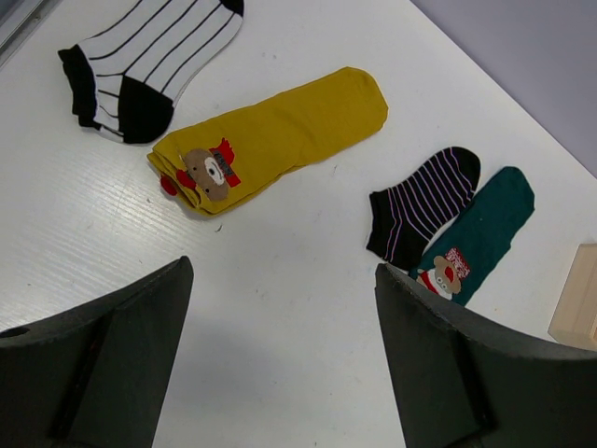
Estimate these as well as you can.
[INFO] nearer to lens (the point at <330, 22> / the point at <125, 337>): The point at <125, 337>
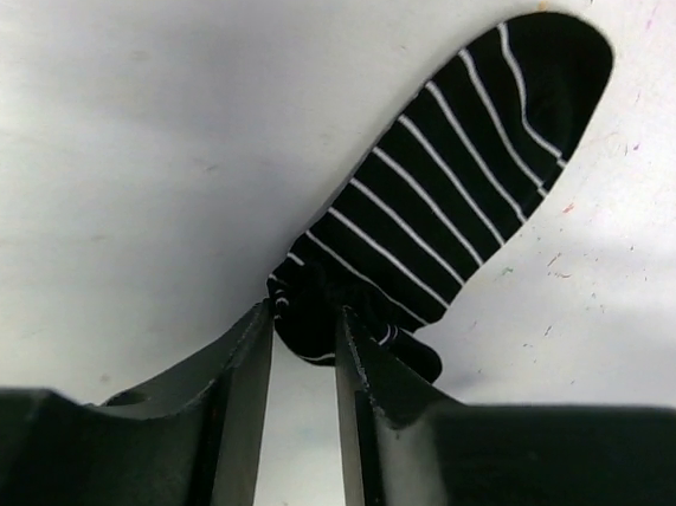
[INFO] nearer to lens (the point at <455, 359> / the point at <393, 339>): The point at <393, 339>
